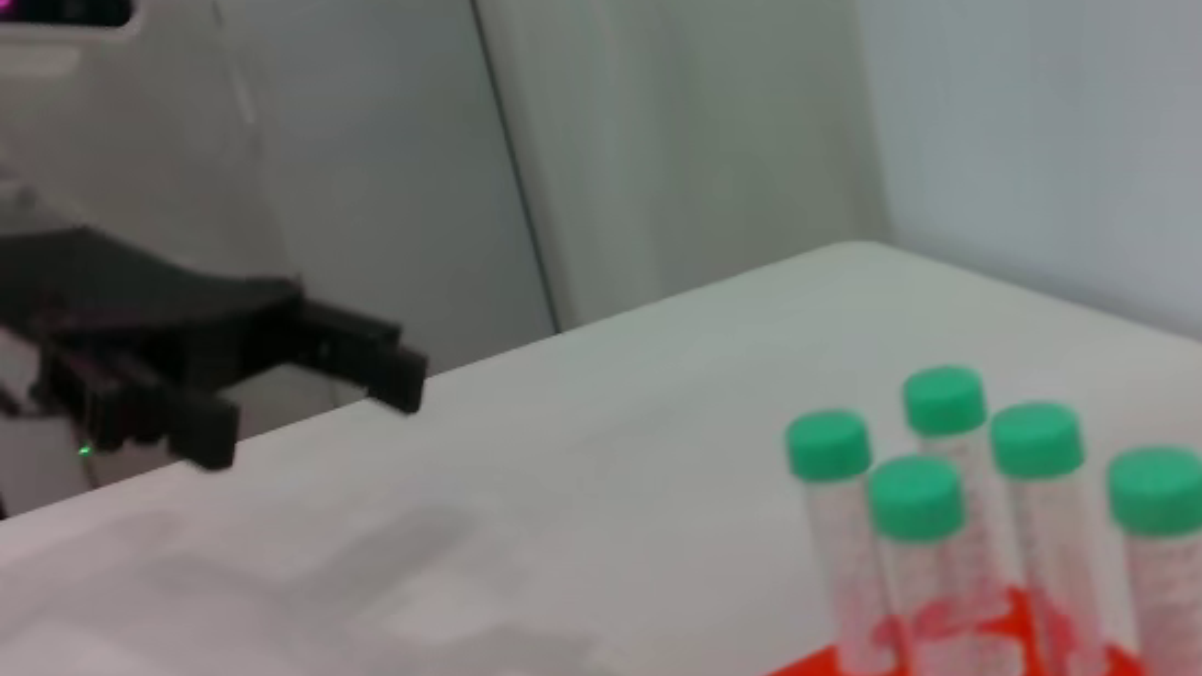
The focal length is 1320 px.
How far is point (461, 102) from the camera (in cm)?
206.0
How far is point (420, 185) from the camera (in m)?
2.064
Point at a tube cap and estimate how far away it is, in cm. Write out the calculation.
Position in the image: (1029, 442)
Edge pixels: (995, 448), (1079, 434)
Size in pixels = √((1079 - 995)² + (448 - 434)²) = 85 px
Real size ≈ 2.0 cm
Distance = focal length × real size / size in pixels = 1320 × 2.0 / 85 = 31.1 cm
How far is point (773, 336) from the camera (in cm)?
79.8
